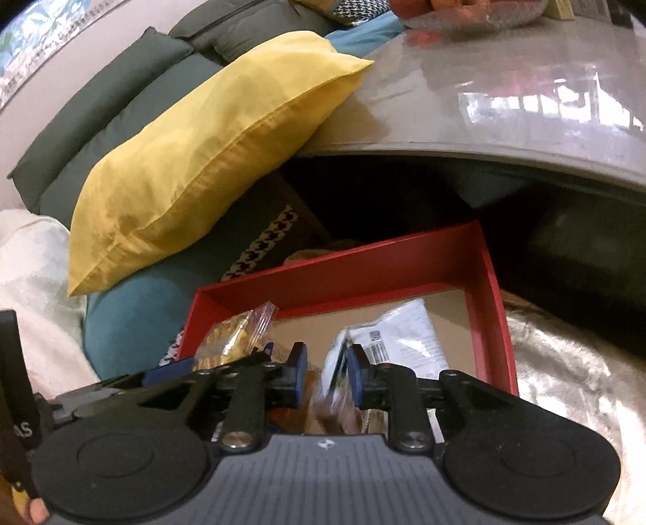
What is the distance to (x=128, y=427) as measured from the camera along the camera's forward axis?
0.159 ft

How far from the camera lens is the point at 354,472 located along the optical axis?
47 millimetres

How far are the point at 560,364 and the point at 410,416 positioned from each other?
0.208 meters

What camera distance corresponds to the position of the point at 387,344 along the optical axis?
9.05 inches

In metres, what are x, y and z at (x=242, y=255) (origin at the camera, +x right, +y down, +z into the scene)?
(-0.096, -0.030, 0.348)

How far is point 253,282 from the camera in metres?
0.289

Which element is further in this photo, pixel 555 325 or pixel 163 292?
pixel 163 292

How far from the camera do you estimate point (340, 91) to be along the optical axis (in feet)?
0.553

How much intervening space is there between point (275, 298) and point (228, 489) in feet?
0.879

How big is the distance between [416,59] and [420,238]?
0.747ft

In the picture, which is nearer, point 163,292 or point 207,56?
point 163,292

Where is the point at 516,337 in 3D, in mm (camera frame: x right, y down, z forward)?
(165, 49, 216)

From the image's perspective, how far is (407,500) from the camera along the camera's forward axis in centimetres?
3.9

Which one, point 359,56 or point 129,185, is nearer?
point 129,185

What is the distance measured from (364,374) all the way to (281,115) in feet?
0.542

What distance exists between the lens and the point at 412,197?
0.219 meters

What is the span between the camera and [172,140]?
23.9 centimetres
